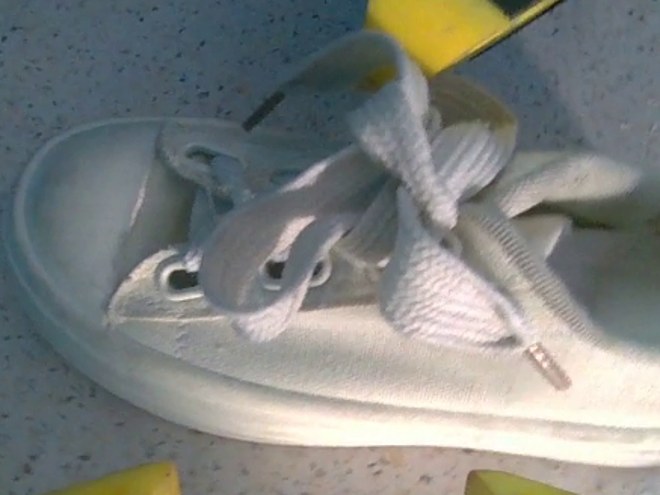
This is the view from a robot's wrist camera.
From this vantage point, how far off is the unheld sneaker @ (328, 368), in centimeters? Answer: About 15.7 cm from the camera.
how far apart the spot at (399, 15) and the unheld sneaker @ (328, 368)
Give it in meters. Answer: roughly 0.091 m
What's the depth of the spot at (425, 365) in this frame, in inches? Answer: That's 5.9 in.
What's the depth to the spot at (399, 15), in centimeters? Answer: I'd estimate 14.5 cm.
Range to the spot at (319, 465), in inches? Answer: About 7.5 in.
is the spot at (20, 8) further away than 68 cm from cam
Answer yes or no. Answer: no
